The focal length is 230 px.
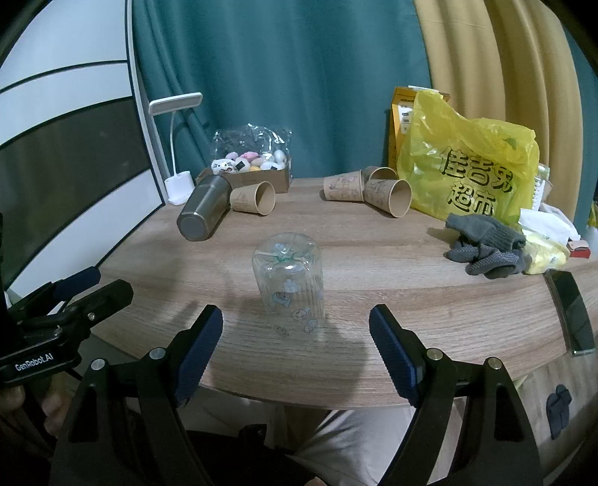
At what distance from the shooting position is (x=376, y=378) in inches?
7.80

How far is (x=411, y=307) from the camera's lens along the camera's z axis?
0.268 meters

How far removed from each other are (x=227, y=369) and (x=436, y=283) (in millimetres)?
294

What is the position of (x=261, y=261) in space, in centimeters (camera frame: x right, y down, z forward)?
(-3.2, 1.5, 19.4)

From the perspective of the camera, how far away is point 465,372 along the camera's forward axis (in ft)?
0.197

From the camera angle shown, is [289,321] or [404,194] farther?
[404,194]

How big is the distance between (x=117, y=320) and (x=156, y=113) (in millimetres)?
546

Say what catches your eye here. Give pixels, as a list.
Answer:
- clear cup [288, 284]

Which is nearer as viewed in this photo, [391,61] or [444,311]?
[444,311]

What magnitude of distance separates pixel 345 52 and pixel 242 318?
24.68 inches

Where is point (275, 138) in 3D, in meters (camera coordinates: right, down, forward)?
(-0.067, -0.305, 0.609)

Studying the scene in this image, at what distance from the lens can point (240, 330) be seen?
0.250 meters

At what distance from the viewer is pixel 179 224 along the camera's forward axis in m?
0.389

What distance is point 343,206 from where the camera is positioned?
52.5cm

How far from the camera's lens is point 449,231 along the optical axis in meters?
0.370

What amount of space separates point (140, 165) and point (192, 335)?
706mm

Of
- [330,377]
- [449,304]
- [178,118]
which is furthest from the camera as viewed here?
[178,118]

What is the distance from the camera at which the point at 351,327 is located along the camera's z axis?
25.7cm
